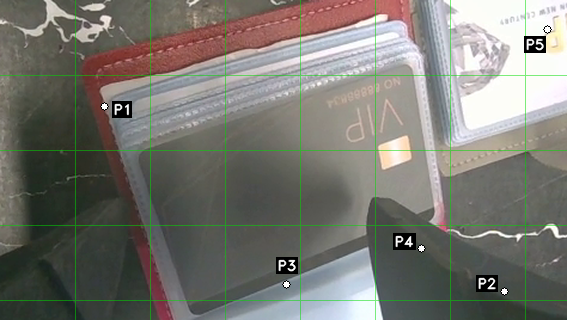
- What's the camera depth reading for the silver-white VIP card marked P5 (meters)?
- Somewhere near 0.179 m.
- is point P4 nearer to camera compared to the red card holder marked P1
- Yep.
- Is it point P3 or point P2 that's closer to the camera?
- Point P2 is in front.
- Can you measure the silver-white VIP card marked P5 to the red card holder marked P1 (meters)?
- The distance is about 0.148 m.
